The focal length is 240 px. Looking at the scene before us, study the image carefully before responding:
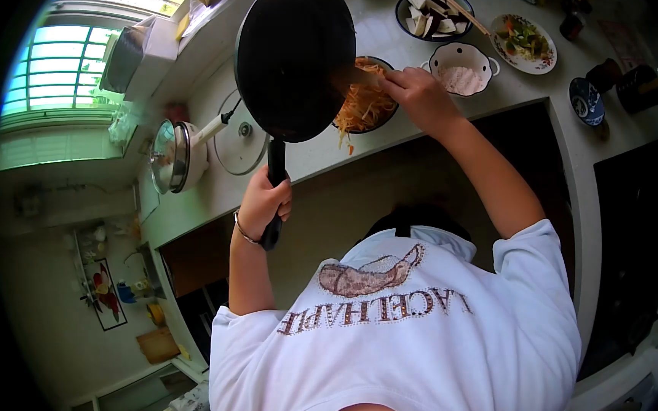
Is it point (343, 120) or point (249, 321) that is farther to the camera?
point (343, 120)

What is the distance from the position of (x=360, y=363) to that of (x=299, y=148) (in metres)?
0.534

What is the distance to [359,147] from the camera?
0.544 metres

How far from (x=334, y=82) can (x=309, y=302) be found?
15.06 inches

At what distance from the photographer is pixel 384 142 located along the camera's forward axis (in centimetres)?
51.6

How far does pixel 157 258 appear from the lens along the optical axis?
1439mm

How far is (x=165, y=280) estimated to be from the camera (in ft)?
4.738

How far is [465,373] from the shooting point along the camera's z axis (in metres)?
0.136

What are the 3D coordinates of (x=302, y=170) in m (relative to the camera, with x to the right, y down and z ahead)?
(-0.070, -0.092, 0.616)

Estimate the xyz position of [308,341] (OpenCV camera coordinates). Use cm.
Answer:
(-2.5, 14.8, 22.7)

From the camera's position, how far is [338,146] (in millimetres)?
563

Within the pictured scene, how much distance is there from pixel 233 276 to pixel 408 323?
0.863ft

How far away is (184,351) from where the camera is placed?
163.7 centimetres

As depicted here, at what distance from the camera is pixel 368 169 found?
1.339 metres

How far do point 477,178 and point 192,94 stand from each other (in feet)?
3.755

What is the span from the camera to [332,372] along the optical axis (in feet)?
0.598

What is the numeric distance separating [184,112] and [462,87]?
1123 mm

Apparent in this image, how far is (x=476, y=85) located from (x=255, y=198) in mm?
462

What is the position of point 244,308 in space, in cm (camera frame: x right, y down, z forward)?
(-14.1, 16.6, 34.0)
